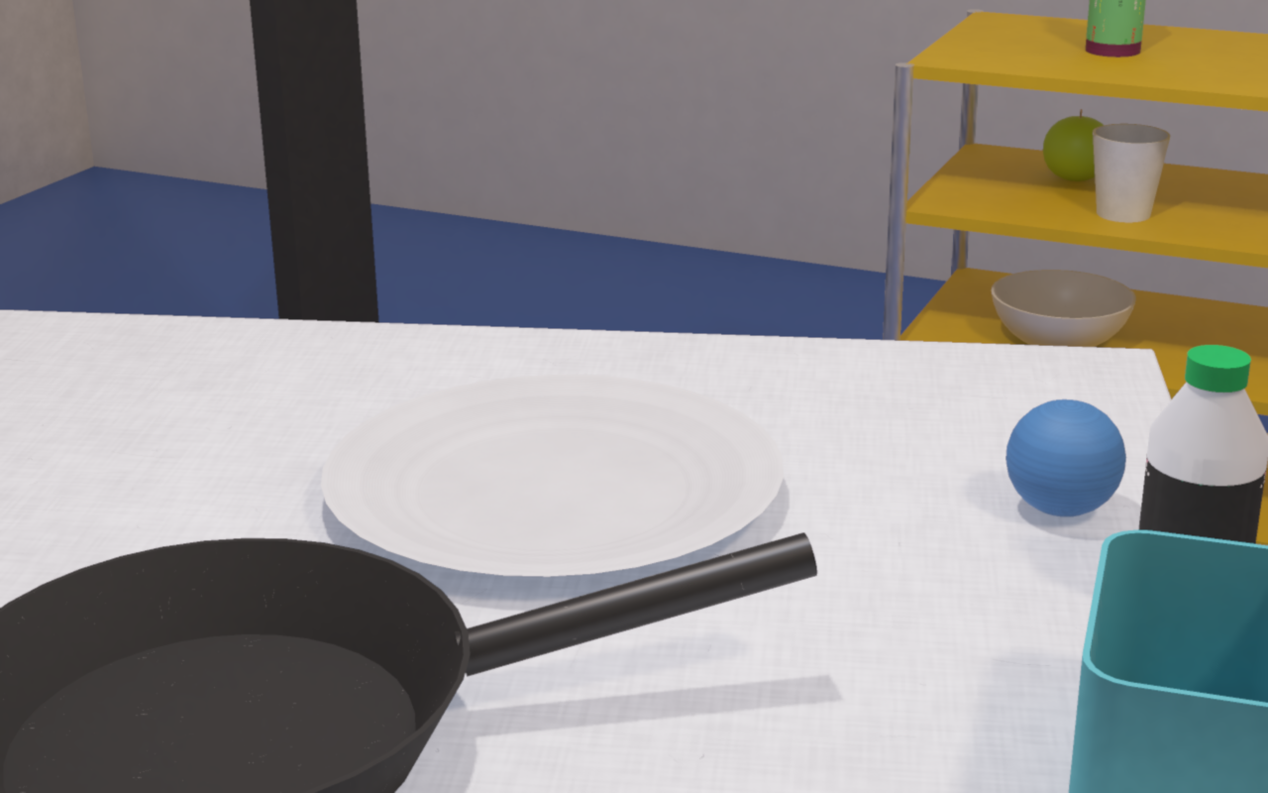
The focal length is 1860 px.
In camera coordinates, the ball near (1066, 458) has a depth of 102.1 cm.
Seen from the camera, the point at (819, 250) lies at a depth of 412.6 cm.
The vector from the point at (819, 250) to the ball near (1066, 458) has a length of 313.0 cm.
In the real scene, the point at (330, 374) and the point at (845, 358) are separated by 35.3 cm, point to point.
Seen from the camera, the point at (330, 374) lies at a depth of 126.4 cm.
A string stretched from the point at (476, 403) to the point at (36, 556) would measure 28.9 cm.
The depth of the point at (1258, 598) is 85.5 cm.
